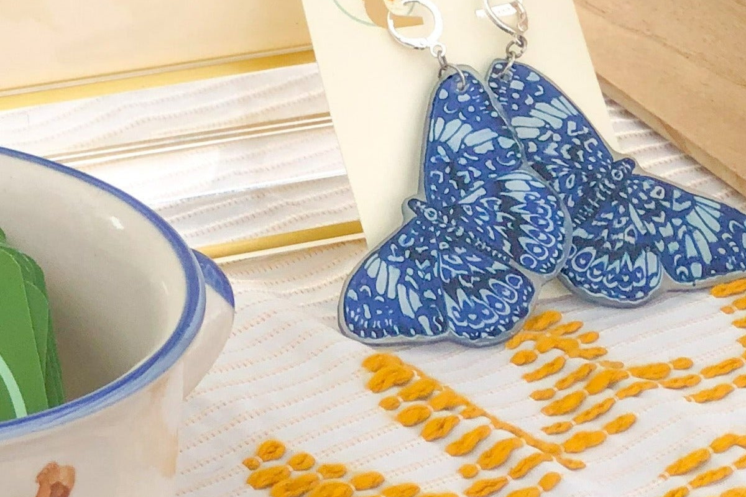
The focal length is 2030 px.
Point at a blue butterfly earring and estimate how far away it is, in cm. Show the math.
Location: (459, 225)
Edge pixels: (437, 8), (440, 339)
Span in pixels = √((440 − 437)² + (339 − 8)²) = 331 px
Real span ≈ 7.2 cm
Distance from the camera = focal length × real span / span in pixels = 2030 × 7.2 / 331 = 44.2 cm
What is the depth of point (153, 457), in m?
0.34
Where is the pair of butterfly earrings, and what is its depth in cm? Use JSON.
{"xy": [531, 214], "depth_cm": 44.6}
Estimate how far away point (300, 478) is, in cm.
40.0
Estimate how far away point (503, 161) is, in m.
0.45
